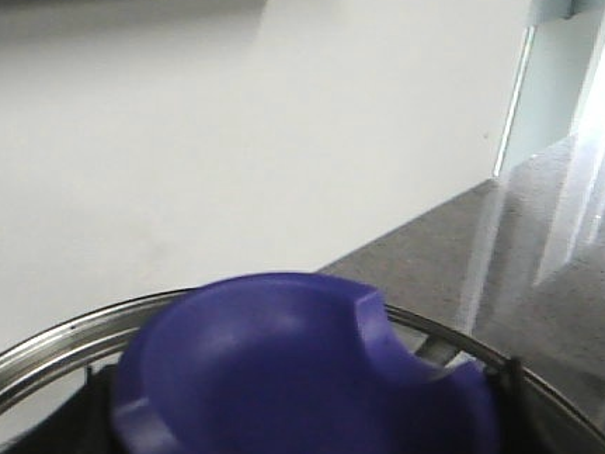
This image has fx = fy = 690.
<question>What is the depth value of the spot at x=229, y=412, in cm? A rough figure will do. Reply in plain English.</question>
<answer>The spot at x=229, y=412 is at a depth of 11 cm.</answer>
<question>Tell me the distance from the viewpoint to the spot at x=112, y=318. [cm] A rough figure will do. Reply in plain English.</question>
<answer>The spot at x=112, y=318 has a depth from the camera of 23 cm.</answer>
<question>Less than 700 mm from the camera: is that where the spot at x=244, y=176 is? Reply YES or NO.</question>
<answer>YES</answer>
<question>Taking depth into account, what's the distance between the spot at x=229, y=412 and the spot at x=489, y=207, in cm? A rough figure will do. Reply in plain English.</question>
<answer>Measured point to point, the spot at x=229, y=412 and the spot at x=489, y=207 are 69 cm apart.</answer>
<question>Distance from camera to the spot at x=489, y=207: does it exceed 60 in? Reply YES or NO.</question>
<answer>NO</answer>
